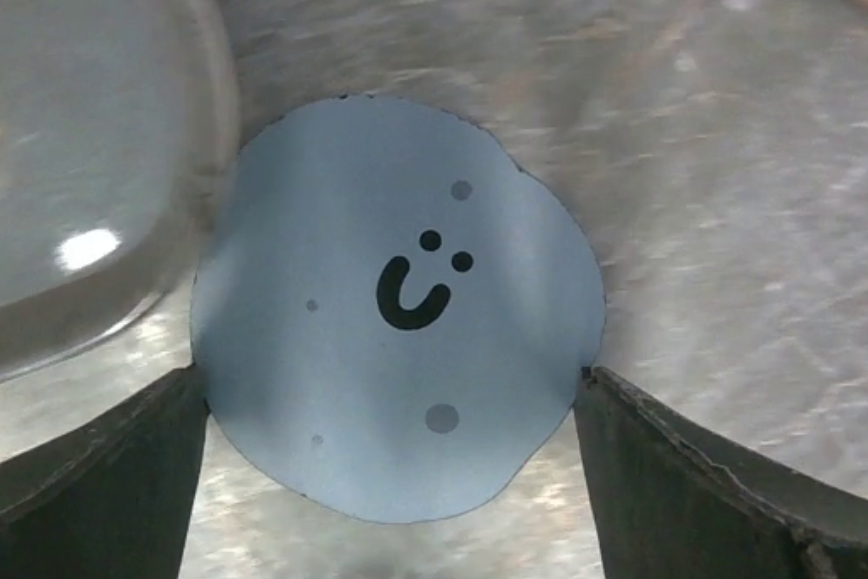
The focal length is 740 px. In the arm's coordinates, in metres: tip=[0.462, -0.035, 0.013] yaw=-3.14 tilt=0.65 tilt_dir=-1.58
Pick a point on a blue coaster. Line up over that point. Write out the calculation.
Blue coaster: at (394, 331)
Spot straight below the gripper: (389, 382)
Error right in the picture ≈ 0.001 m
Error up in the picture ≈ 0.011 m
Picture right, in the arm's axes = (cos(yaw), sin(yaw)) = (cos(-3.14), sin(-3.14)) = (-1.000, -0.002)
Picture up, in the arm's axes = (-sin(yaw), cos(yaw)) = (0.002, -1.000)
Move = error right * picture right + error up * picture up = 0.001 * (-1.000, -0.002) + 0.011 * (0.002, -1.000) = (-0.001, -0.011) m
New position = tip + move = (0.462, -0.035) + (-0.001, -0.011) = (0.461, -0.046) m
Length of the move = sqrt((-0.001)^2 + (-0.011)^2) = 0.011 m
Lined up before the move (within 0.02 m)? 0.011 < 0.02, so yes
